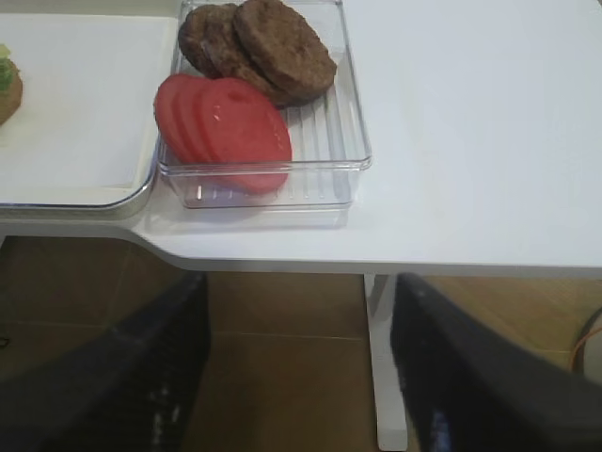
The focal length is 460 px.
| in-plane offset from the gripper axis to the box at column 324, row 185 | right: 0.02 metres, down: 0.04 metres |
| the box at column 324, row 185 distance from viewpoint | 0.34 metres |
